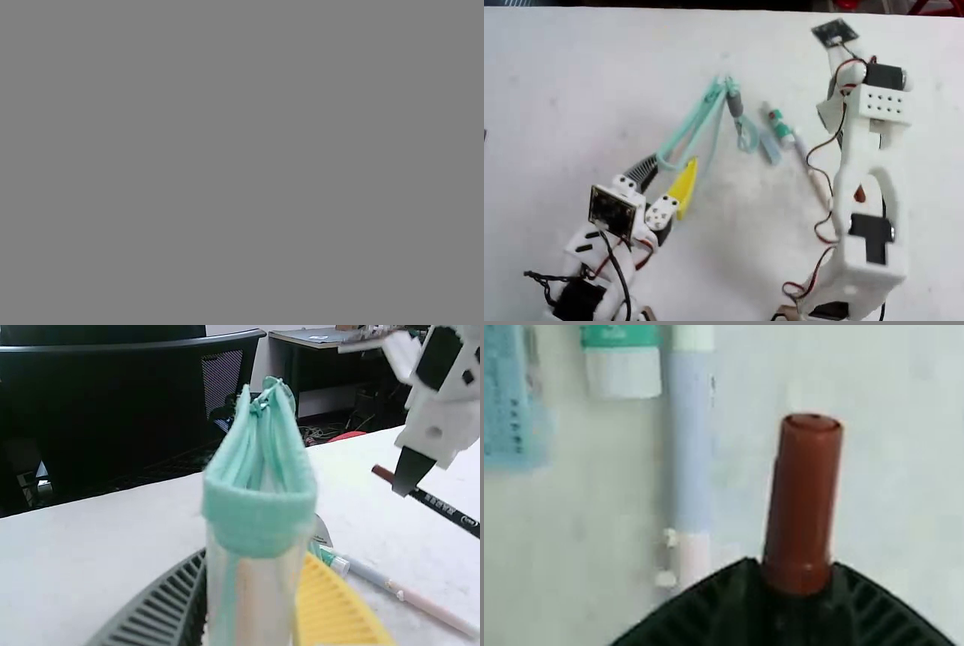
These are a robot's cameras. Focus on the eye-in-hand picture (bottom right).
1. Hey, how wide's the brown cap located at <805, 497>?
roughly 1.1 centimetres
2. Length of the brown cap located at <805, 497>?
roughly 3.2 centimetres
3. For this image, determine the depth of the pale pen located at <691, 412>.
roughly 23.9 centimetres
